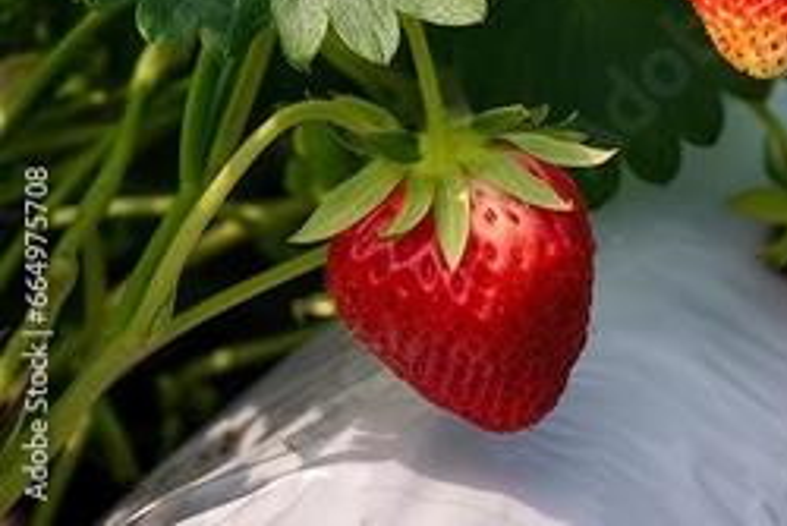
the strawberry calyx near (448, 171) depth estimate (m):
0.448
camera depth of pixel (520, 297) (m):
0.442
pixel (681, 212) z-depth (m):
0.549
